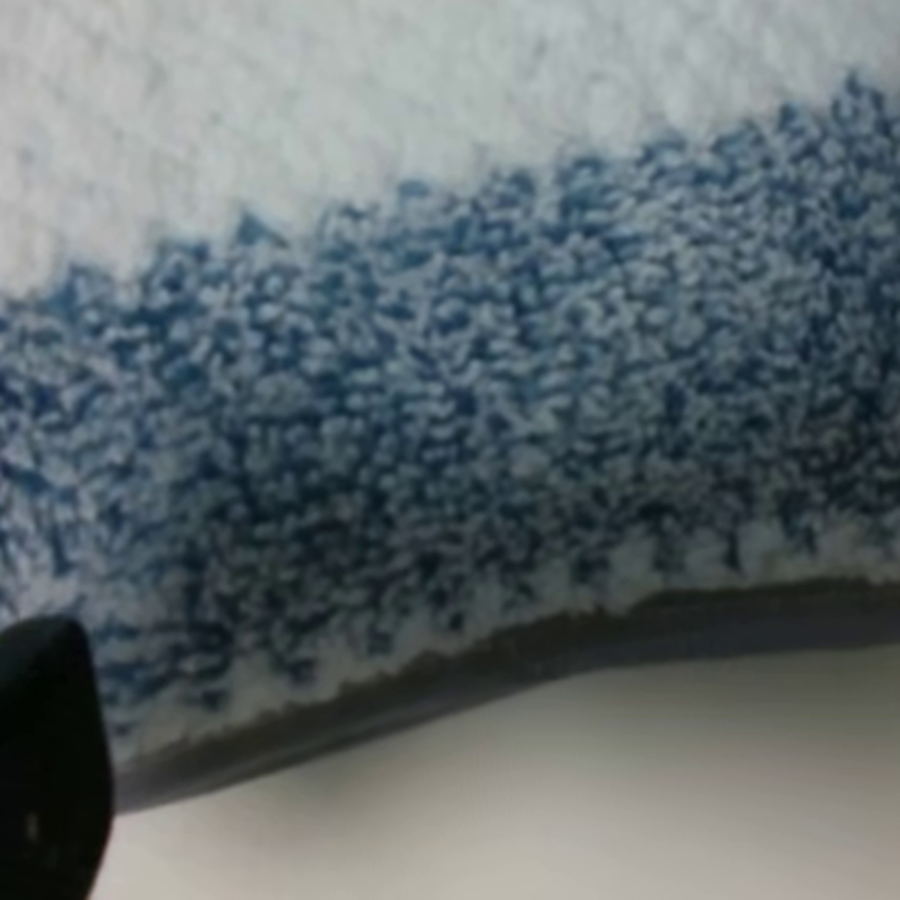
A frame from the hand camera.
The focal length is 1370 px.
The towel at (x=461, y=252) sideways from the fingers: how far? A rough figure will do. Left 0.02 meters.
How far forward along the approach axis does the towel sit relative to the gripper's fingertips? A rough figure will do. 0.04 meters.
